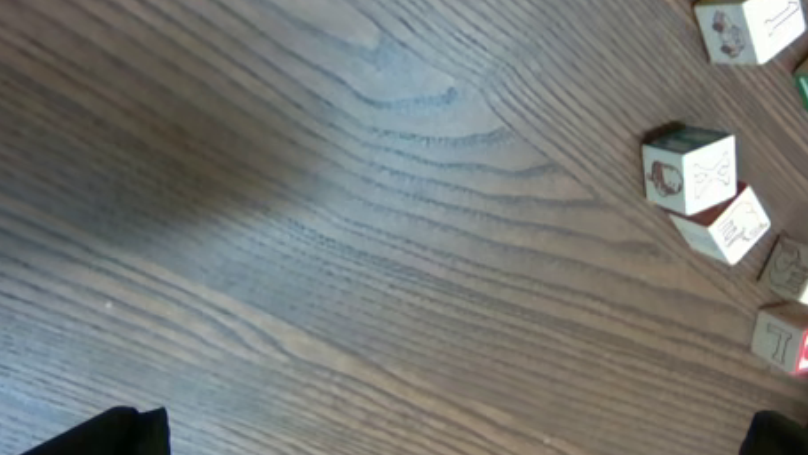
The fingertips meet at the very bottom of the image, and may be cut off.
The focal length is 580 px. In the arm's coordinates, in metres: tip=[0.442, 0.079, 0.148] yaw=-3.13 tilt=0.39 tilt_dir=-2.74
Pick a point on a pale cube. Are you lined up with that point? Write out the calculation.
Pale cube: pixel (752, 11)
Going straight down, the gripper lands at: (293, 206)
Error right in the picture ≈ 0.196 m
Error up in the picture ≈ 0.080 m
Picture right, in the arm's axes = (cos(yaw), sin(yaw)) = (cos(-3.13), sin(-3.13)) = (-1.000, -0.012)
Picture up, in the arm's axes = (-sin(yaw), cos(yaw)) = (0.012, -1.000)
Move = error right · picture right + error up · picture up = 0.196 · (-1.000, -0.012) + 0.080 · (0.012, -1.000) = (-0.195, -0.082) m
New position = tip + move = (0.442, 0.079) + (-0.195, -0.082) = (0.247, -0.003) m
Distance to move = √((-0.195)² + (-0.082)²) = 0.212 m
Lined up (within 0.02 m)? 0.212 ≥ 0.02, so no
